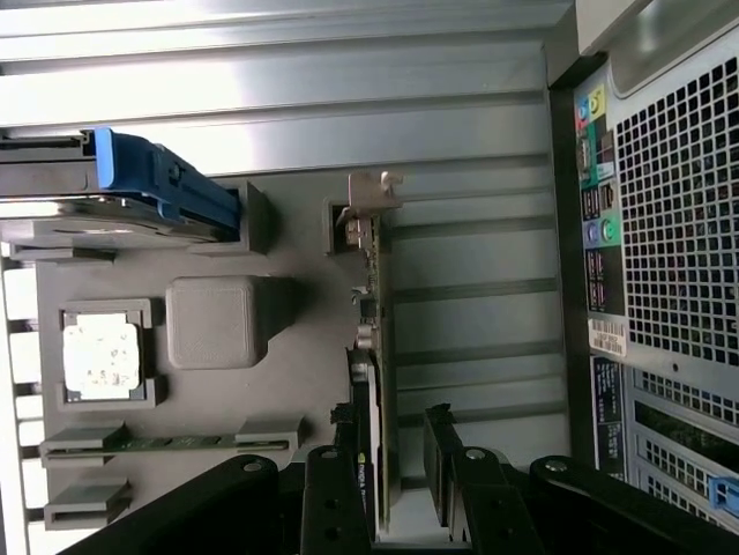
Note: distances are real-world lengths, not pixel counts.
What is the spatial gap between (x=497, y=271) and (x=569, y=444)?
11.5cm

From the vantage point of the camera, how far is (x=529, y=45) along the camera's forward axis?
282 mm

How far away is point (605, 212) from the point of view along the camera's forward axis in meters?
0.245

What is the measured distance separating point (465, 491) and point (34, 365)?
303 millimetres

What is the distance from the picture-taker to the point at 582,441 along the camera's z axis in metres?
0.274

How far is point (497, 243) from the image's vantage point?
0.285 metres

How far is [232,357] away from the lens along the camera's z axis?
0.458ft

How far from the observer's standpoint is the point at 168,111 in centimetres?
28.3

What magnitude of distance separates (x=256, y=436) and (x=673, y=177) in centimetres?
24.4

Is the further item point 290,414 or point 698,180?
point 290,414

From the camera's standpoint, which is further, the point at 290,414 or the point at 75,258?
the point at 290,414

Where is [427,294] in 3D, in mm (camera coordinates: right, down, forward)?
(37, 7, 286)

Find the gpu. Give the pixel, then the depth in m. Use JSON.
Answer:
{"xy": [377, 290], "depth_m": 0.203}

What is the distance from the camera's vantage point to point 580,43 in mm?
230

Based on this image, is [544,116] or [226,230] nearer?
[226,230]

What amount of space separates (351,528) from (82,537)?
0.302m

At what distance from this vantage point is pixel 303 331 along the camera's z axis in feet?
0.924

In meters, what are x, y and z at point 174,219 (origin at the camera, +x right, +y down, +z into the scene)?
(-0.068, -0.023, 0.160)
